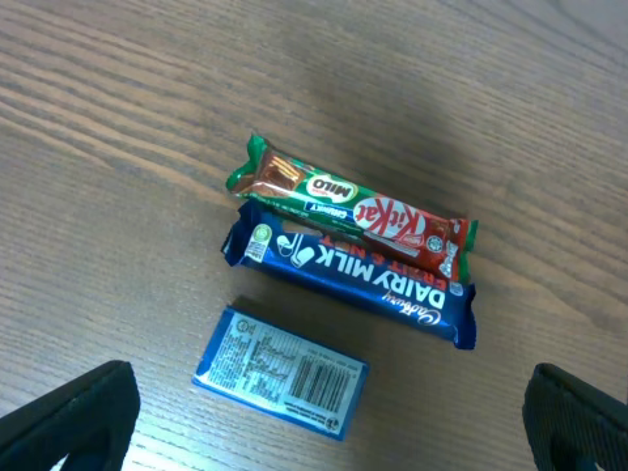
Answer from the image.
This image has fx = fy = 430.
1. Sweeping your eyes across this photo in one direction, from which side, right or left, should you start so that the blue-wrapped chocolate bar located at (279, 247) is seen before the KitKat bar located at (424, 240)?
Left.
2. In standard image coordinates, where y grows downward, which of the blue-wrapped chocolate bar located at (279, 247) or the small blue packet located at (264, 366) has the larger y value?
The small blue packet.
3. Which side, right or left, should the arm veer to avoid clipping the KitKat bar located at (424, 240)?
Left.
